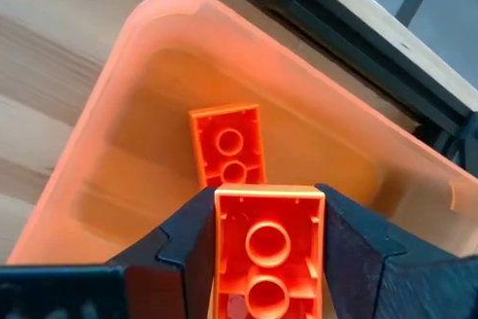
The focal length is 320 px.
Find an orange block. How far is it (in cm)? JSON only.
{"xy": [223, 124], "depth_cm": 15.0}
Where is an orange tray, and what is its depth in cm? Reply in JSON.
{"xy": [195, 60], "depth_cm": 16.0}
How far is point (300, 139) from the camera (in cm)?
18.9
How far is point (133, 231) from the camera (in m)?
0.172
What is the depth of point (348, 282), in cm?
7.4
